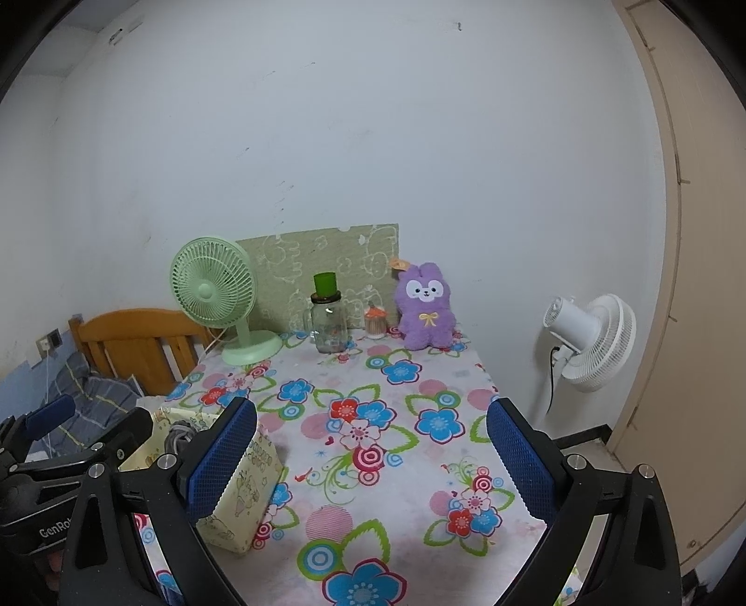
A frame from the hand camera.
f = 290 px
The purple plush toy is approximately 12.2 centimetres in width.
In the real scene, the white fan at <597, 335> and the green desk fan at <213, 283> are separated by 94.3 centimetres, point to point.
